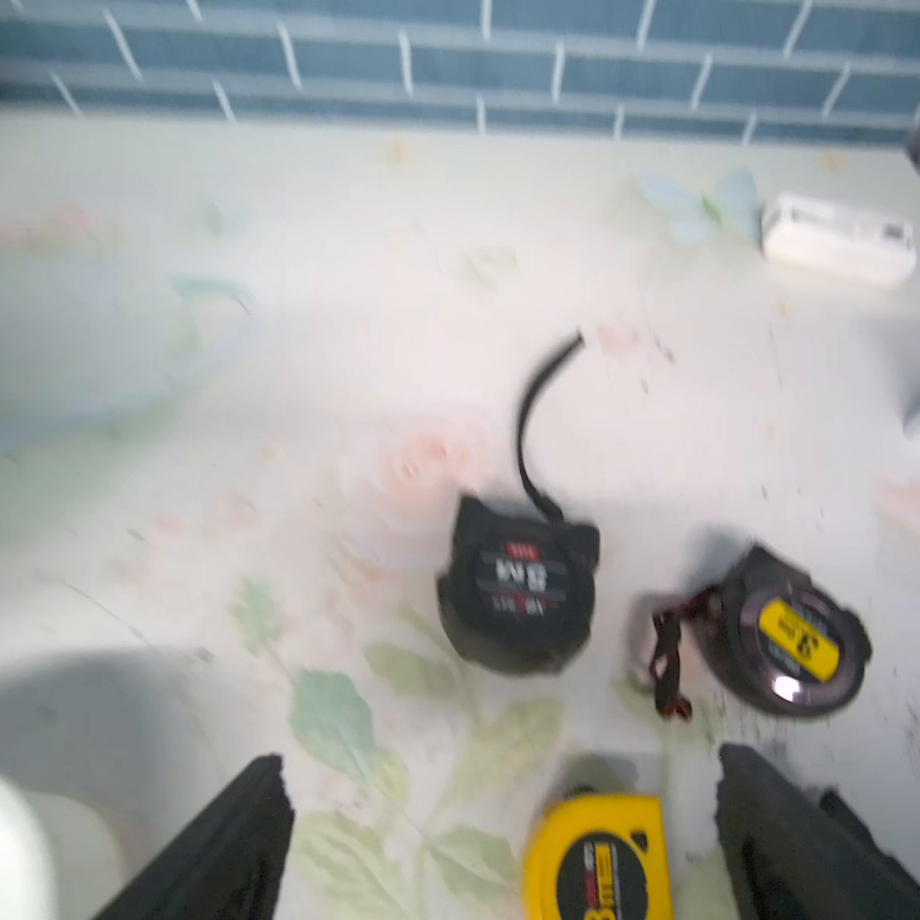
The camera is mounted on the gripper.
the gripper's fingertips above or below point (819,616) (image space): below
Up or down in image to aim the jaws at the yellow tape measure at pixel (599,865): down
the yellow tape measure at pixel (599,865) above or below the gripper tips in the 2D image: below
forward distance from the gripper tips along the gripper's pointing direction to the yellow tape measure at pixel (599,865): 46 mm
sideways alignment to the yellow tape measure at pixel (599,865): 38 mm right
